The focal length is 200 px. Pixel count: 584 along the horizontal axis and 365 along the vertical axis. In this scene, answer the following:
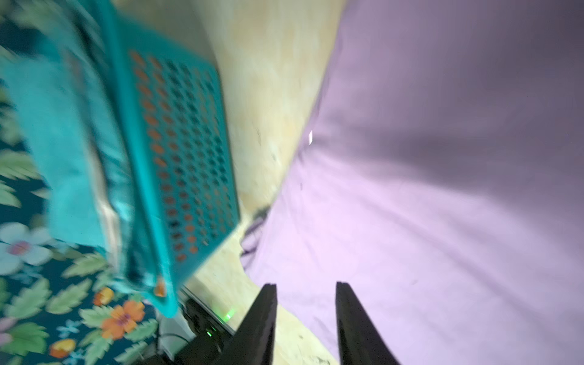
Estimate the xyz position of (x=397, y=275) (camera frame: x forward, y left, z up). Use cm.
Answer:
(15.3, -7.7, -6.6)

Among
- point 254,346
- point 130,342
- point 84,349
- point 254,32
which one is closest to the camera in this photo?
point 254,346

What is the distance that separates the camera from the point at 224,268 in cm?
29.8

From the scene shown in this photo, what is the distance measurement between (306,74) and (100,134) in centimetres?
14.5

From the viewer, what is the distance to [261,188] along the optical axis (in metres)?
0.219

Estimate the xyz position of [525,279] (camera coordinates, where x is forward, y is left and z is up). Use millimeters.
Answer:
(111, -126, -51)

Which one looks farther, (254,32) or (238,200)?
(238,200)

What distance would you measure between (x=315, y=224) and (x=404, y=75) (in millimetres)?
120

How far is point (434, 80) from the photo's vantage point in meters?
0.113

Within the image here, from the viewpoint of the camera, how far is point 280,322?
0.250m

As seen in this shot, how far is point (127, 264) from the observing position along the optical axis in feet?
0.487

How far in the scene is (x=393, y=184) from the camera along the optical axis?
13.5 centimetres

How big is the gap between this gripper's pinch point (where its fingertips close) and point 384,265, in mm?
89

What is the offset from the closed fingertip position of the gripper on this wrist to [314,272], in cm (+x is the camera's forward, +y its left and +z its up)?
(10.4, -1.4, -3.2)

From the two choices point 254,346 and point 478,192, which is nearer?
point 254,346

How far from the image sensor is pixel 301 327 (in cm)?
23.0

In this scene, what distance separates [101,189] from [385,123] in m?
0.187

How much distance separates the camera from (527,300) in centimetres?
11.3

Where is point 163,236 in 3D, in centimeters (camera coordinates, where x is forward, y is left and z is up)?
(14.8, 9.5, -3.8)

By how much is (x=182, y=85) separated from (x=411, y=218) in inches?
7.87

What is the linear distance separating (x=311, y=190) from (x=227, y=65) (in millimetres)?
146

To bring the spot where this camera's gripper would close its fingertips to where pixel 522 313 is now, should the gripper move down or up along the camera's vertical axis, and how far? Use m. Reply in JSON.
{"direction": "down", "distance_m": 0.020}

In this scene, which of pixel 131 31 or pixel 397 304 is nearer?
pixel 131 31

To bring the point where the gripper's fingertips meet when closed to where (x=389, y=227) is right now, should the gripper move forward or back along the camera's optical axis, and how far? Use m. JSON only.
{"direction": "forward", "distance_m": 0.051}

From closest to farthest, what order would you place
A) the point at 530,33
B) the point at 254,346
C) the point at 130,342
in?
the point at 254,346 → the point at 530,33 → the point at 130,342

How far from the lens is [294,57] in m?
0.166

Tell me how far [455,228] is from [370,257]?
60 millimetres
